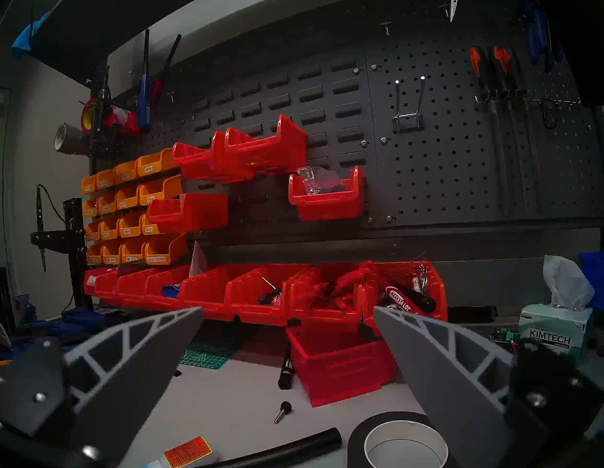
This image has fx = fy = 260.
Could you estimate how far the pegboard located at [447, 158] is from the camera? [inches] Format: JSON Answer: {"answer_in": 17.8}
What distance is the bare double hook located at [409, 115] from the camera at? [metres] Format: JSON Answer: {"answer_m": 0.464}
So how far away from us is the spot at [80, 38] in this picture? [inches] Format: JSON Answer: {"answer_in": 23.2}
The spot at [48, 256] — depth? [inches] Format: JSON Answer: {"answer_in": 46.7}
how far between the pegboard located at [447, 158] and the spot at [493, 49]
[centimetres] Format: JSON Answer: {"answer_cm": 22.6}
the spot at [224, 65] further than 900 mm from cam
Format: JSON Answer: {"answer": false}
